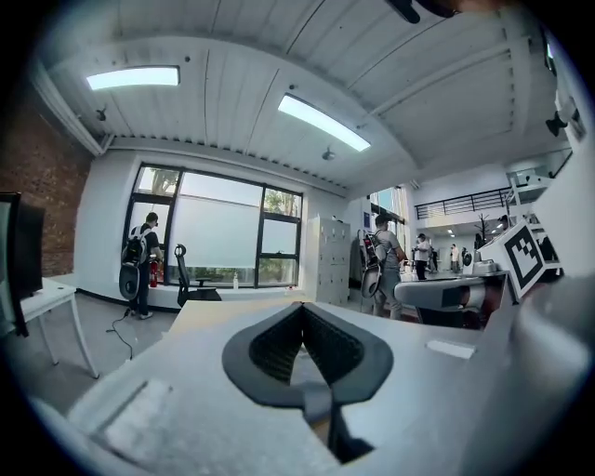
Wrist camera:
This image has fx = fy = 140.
Between the spot at 208,145 and the office chair at 181,274, the one more in the foreground is the office chair at 181,274.
Seen from the camera, the spot at 270,268 lies at a depth of two hundred seventy-eight centimetres.
The distance between the lens and the spot at 227,189 is two hundred forty-nine centimetres.
Of the spot at 274,140 and the spot at 216,282, the one in front from the camera's view is the spot at 274,140.
distance from the office chair at 181,274 to the spot at 216,282 is roughly one hundred four centimetres
